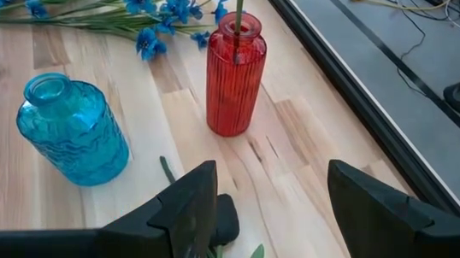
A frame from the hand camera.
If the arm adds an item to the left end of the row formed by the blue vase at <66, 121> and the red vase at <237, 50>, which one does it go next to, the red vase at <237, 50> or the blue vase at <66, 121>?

the blue vase

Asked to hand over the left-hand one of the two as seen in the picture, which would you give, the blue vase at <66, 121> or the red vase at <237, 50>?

the blue vase

